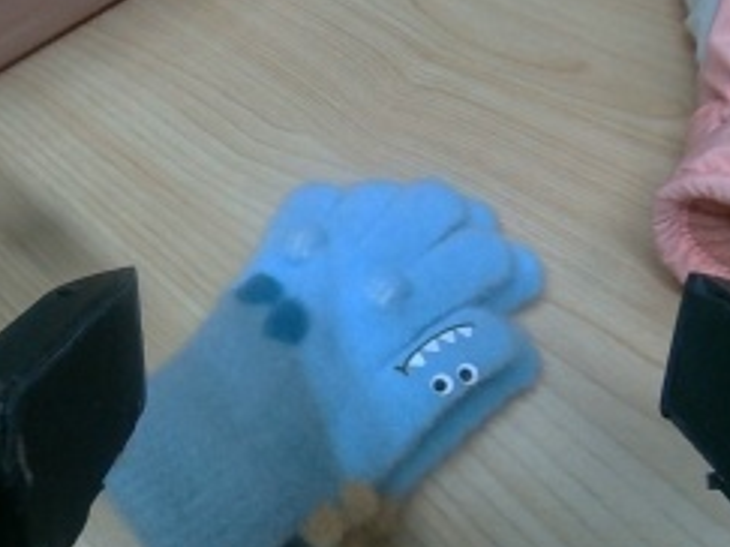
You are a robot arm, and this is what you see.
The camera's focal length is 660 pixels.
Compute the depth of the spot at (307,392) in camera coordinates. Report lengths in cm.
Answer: About 16 centimetres from the camera.
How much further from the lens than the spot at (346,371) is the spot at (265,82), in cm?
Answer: About 10 centimetres.
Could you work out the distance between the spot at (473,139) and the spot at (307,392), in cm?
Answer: Around 12 centimetres.
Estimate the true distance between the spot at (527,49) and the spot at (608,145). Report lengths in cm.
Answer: approx 6 centimetres
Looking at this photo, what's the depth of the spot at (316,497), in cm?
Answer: Roughly 15 centimetres.
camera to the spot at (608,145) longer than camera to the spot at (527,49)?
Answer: No.
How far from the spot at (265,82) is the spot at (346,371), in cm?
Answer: ~15 centimetres
